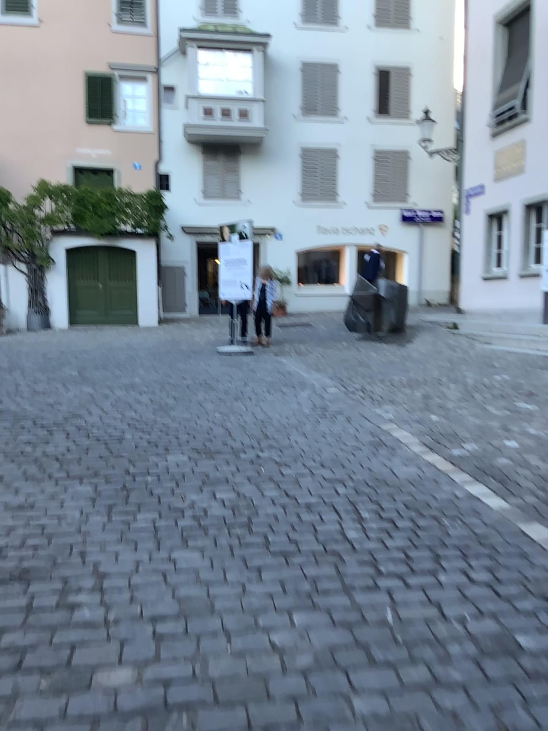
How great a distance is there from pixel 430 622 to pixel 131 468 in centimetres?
239

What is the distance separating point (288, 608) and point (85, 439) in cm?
285

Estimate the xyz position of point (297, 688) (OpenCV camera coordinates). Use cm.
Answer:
(8, 107, 196)

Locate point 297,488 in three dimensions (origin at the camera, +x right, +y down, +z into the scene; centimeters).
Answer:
(15, 82, 379)

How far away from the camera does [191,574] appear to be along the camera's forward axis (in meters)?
2.69

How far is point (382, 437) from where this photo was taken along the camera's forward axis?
16.3 ft

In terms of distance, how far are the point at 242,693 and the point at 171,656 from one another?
1.04 ft

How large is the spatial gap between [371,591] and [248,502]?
1123 mm

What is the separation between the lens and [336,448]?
15.3 ft

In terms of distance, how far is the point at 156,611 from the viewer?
2385 millimetres

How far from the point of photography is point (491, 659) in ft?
7.03

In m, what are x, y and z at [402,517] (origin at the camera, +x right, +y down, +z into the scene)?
(0.72, 0.89, 3.37)

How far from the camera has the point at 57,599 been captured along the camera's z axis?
246 centimetres

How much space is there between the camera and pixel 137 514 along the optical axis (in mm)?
3342

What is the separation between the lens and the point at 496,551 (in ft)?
9.80

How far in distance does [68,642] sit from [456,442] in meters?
3.45

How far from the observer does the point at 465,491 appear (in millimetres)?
3785
